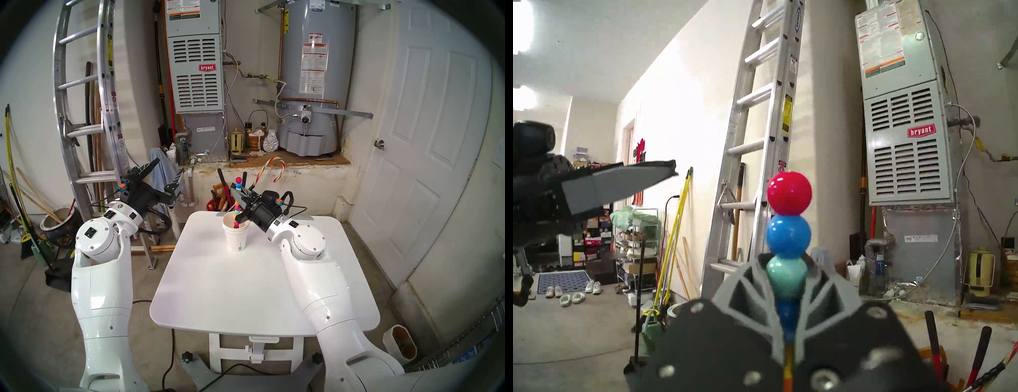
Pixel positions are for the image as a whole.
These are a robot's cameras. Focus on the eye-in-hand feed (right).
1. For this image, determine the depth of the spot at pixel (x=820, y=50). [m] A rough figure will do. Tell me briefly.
Maybe 1.4 metres.
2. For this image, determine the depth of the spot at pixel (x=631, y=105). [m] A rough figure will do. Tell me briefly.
Maybe 4.0 metres.
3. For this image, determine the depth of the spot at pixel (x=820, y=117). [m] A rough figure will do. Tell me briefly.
Maybe 1.4 metres.
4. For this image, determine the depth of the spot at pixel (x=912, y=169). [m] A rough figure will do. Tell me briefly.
Maybe 1.0 metres.
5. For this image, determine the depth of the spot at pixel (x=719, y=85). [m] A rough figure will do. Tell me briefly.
Maybe 2.0 metres.
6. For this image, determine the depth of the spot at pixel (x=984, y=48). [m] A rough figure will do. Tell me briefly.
Maybe 1.2 metres.
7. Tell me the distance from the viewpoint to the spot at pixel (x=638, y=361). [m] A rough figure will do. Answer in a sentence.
The camera is 1.4 metres from the spot at pixel (x=638, y=361).
